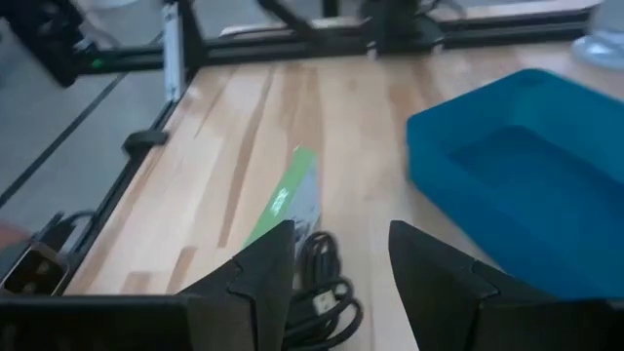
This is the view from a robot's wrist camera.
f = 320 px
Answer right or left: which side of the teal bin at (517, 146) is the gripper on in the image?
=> Left.
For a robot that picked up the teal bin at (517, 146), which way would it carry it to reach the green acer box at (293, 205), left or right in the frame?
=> Left.
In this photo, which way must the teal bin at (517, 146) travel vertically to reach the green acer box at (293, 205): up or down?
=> Down.
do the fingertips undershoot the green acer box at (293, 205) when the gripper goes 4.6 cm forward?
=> Yes.
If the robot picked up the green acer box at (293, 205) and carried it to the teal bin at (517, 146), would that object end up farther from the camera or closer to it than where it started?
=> Farther.
